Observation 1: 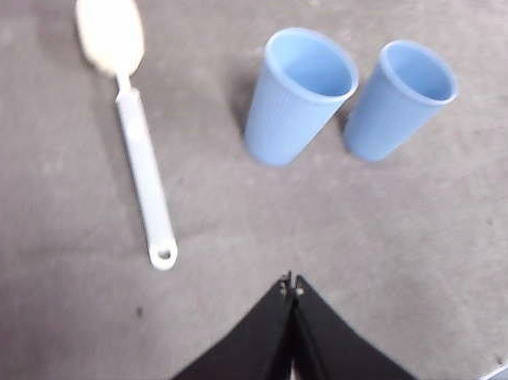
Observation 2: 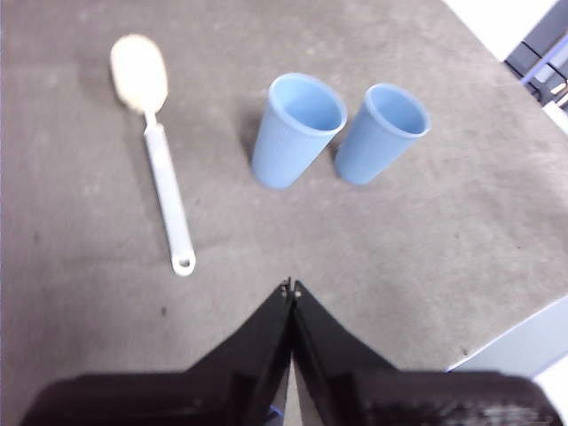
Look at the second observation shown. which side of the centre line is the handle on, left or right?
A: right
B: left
B
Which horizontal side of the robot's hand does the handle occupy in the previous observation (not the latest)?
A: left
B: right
A
